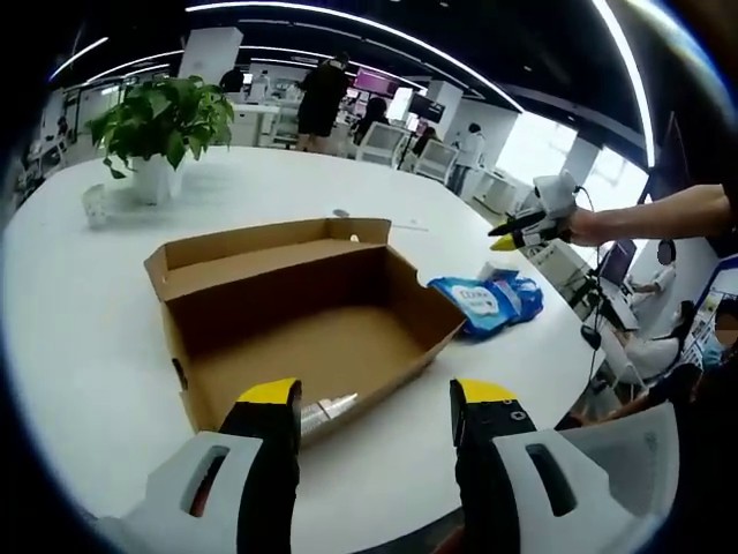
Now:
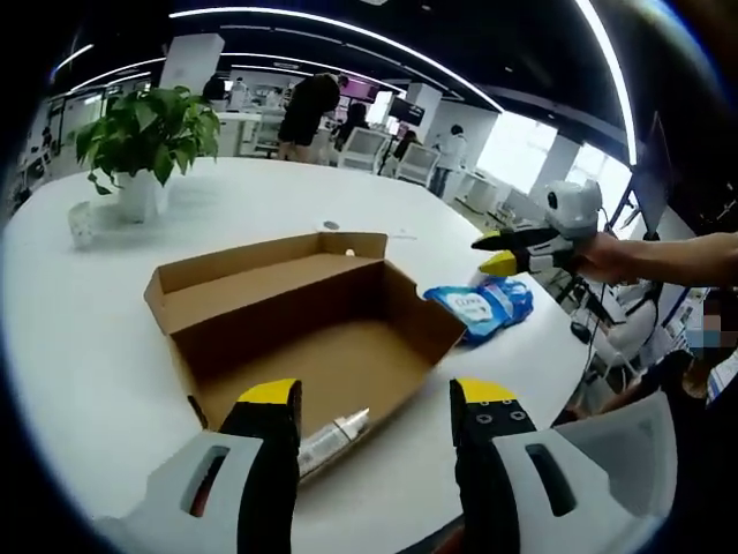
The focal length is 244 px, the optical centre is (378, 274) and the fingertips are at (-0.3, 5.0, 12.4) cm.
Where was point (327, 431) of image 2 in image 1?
[311, 412]
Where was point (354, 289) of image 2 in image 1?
[355, 272]
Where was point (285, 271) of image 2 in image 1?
[288, 252]
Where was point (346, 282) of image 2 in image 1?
[347, 264]
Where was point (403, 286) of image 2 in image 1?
[403, 272]
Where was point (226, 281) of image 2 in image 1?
[231, 259]
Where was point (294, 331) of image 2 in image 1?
[293, 311]
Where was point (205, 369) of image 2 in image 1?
[200, 343]
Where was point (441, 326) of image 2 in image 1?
[439, 313]
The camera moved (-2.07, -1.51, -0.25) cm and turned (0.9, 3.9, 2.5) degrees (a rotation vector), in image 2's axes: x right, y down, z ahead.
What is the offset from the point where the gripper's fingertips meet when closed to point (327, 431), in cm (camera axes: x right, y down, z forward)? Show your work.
In image 1: (311, 412)
Lens distortion: noticeable, but triangulation still works here
With the camera's turn undone = (311, 412) rotated by (-0.9, -3.9, -2.5) degrees = (298, 423)
Parallax in x = 298 - 327 = -29 px
Pixels from centre = 298 - 378 = -80 px
Depth = (focal length * move right - pixels from centre * move ahead) / parallax = (244 * (-2.07) - (-80) * (-0.25)) / (-29) = (-505.08 - 20) / (-29) = -525.08 / (-29) = 18.1 cm
Right of the camera ~ -4.5 cm
Down from the camera ~ 14.0 cm
Offset = (right, down, depth) - fingertips = (-4.5, 14.0, 18.1) - (-0.3, 5.0, 12.4) = (-4.2, 9.0, 5.7) cm
If I closed now, would that point be between the fingertips? no
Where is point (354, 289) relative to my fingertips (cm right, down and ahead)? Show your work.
In image 1: (355, 272)
Lens distortion: small
With the camera's turn undone = (355, 272) rotated by (-0.9, -3.9, -2.5) degrees = (338, 277)
Parallax in x = 338 - 354 = -16 px
Pixels from centre = 338 - 378 = -40 px
Depth = (focal length * move right - pixels from centre * move ahead) / parallax = (244 * (-2.07) - (-40) * (-0.25)) / (-16) = (-505.08 - 10) / (-16) = -515.08 / (-16) = 32.2 cm
Right of the camera = (x - centre x) * depth / focal length = (354 - 378) * 32.2 / 244 = -3.2 cm
Down from the camera = (y - centre y) * depth / focal length = (289 - 274) * 32.2 / 244 = 2.0 cm
Offset = (right, down, depth) - fingertips = (-3.2, 2.0, 32.2) - (-0.3, 5.0, 12.4) = (-2.9, -3.0, 19.8) cm
If I closed now, would that point be between the fingertips? no
